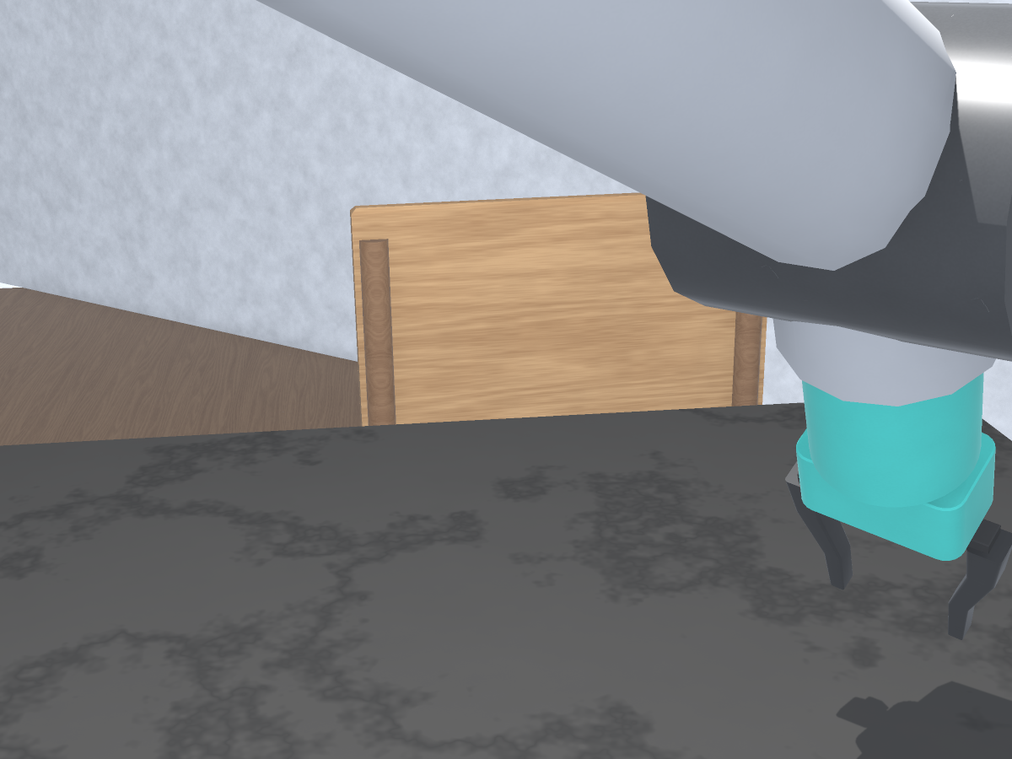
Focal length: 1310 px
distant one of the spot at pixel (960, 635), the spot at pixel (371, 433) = spot at pixel (371, 433)
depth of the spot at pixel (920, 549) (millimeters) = 531
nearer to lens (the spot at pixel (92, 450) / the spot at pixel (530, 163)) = spot at pixel (92, 450)
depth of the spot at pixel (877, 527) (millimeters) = 538
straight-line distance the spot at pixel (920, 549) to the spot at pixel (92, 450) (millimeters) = 699
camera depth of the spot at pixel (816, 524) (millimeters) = 593
